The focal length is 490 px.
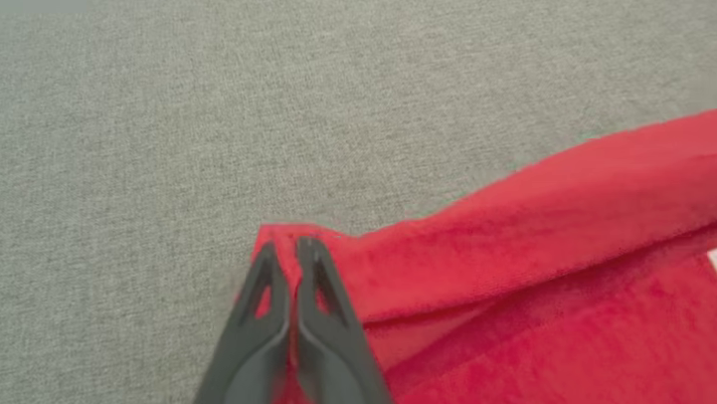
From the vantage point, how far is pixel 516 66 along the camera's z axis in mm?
225

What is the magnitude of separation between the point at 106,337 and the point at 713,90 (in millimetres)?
250

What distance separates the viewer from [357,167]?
188 mm

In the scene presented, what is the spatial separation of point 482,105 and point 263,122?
9.0 cm

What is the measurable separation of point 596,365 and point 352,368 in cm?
10.2

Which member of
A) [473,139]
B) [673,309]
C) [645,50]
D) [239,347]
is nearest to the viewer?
[239,347]

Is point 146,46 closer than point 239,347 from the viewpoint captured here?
No

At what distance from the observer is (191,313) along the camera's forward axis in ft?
0.494

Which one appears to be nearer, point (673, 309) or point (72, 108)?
point (673, 309)

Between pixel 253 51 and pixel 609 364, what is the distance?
191 millimetres

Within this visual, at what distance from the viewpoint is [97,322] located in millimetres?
147

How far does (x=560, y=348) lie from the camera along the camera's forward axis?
148 mm

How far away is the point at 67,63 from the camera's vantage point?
23.2 centimetres

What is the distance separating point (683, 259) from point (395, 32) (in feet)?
0.491

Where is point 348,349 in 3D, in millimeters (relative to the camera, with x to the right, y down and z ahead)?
(-2, 23, 75)

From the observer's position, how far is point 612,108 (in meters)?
0.210

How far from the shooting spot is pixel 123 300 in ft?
0.499

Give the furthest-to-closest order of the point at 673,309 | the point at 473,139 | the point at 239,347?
the point at 473,139 > the point at 673,309 > the point at 239,347

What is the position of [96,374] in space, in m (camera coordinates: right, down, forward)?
(-0.081, 0.054, 0.137)

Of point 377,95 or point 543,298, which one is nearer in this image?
point 543,298

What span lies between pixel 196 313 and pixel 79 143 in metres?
0.102

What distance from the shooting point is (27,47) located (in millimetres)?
244

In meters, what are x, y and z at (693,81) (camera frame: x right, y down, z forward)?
(0.136, -0.049, 0.221)
